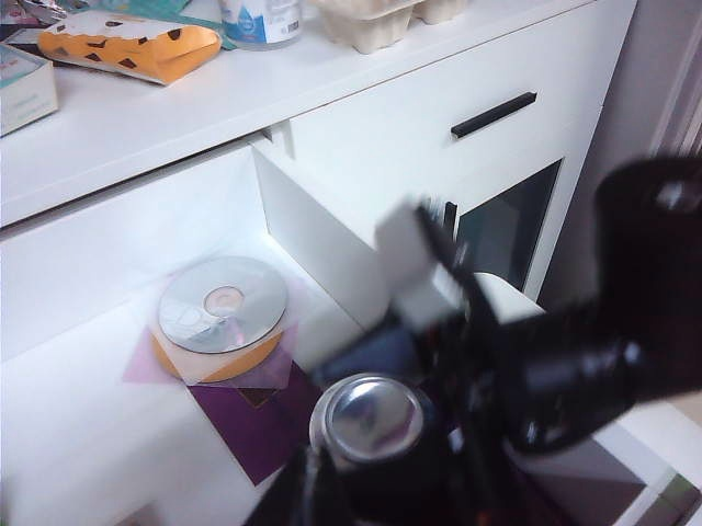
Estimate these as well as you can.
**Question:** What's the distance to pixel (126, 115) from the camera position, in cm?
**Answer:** About 43.2 cm.

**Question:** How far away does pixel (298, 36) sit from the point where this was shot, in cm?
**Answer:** About 53.5 cm.

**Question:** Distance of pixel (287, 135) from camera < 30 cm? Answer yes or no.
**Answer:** No.

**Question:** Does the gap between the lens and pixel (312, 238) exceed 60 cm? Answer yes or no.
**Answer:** No.

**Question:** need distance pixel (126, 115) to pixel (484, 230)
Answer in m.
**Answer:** About 0.584 m.

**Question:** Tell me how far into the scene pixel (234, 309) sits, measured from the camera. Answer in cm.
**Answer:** About 46.5 cm.

